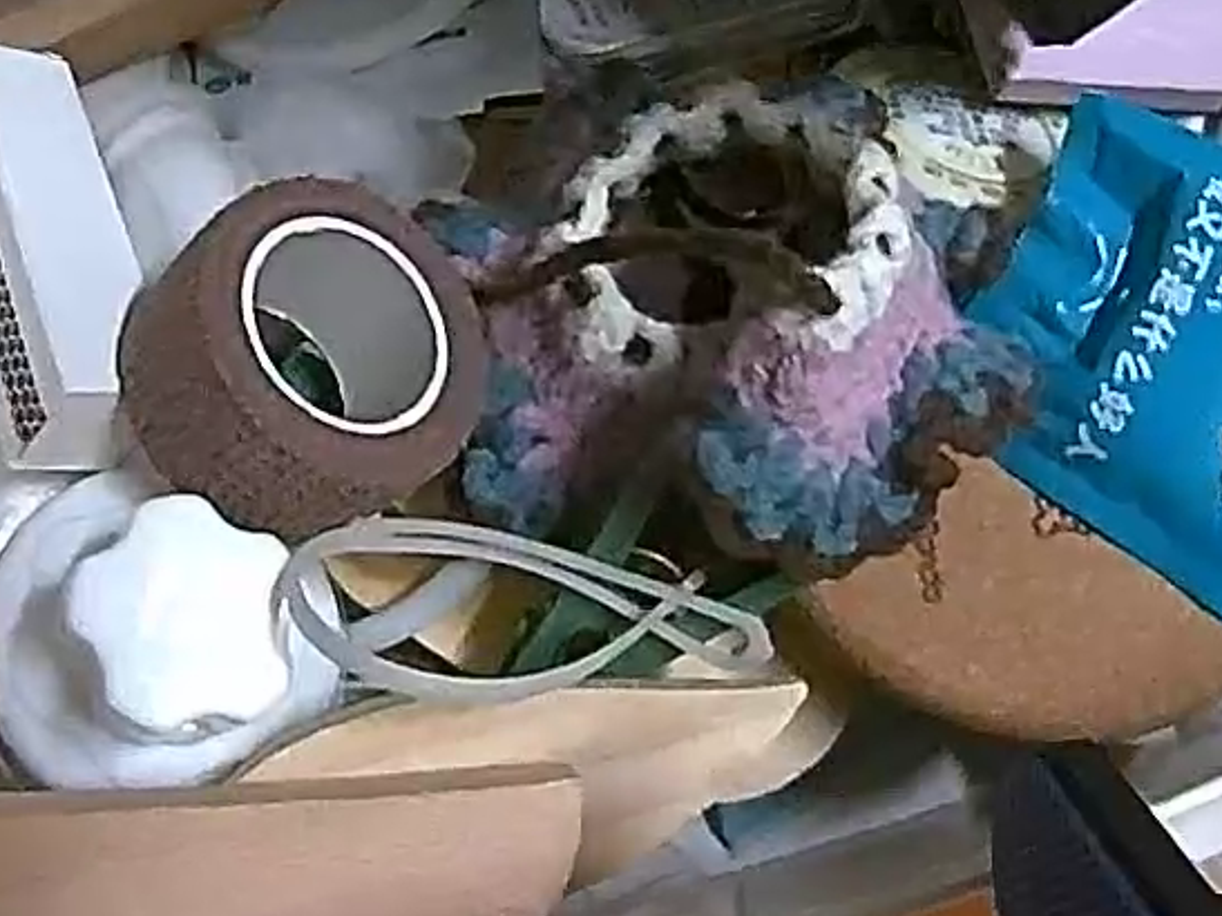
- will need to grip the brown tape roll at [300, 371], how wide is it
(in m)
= 0.045
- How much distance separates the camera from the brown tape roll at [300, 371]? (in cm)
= 16.6
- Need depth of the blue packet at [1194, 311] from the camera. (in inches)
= 7.2
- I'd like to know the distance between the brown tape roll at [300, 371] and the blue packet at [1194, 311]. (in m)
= 0.128
